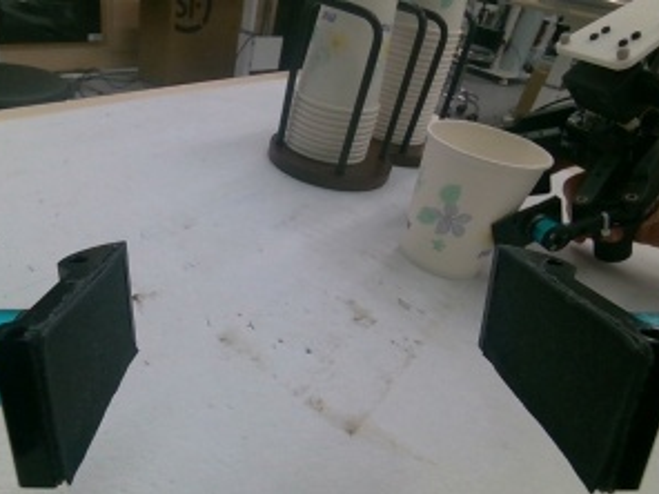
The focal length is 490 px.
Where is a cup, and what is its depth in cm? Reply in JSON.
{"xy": [459, 201], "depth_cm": 27.8}
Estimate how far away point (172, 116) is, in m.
0.459
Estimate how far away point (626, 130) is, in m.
0.275
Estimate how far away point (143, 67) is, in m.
2.735
